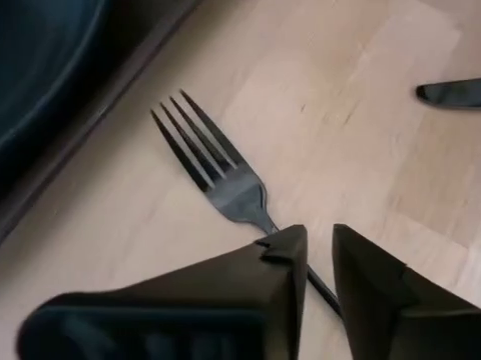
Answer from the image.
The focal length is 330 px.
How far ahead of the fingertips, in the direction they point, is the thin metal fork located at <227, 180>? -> Approximately 52 millimetres.
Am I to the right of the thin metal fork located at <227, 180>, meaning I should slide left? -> Yep.
